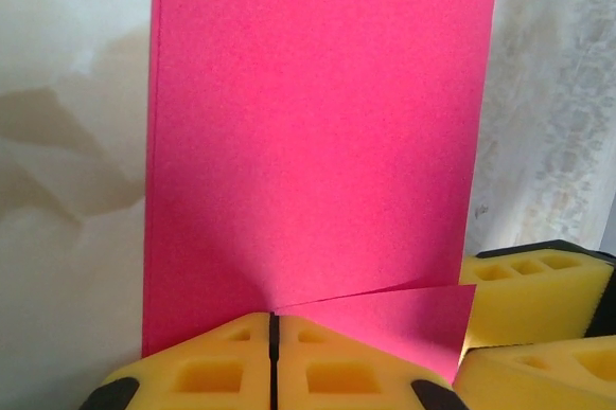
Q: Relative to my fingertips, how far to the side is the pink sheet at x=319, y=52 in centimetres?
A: 0.9 cm to the right
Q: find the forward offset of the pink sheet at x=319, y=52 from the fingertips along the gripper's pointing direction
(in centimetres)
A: approx. 1.9 cm
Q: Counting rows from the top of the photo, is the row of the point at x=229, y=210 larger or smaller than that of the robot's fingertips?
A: smaller
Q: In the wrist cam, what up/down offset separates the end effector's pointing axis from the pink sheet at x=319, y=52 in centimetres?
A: 5.9 cm up
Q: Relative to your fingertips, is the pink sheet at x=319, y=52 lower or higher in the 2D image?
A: higher
